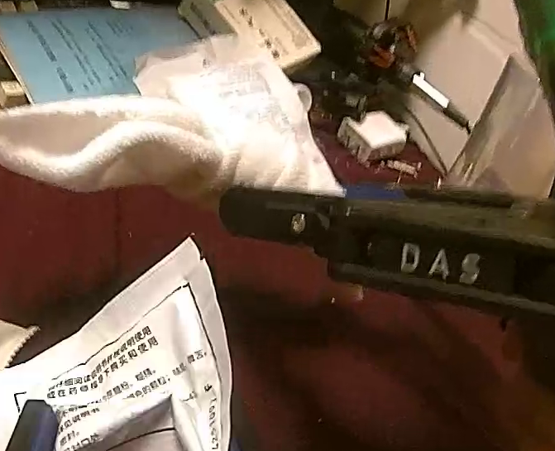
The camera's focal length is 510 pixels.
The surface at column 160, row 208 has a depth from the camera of 0.290 m.
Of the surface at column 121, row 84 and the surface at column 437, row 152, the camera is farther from the surface at column 437, row 152.
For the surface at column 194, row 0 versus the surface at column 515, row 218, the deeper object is the surface at column 194, row 0.
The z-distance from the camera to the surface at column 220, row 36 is 0.370 m.
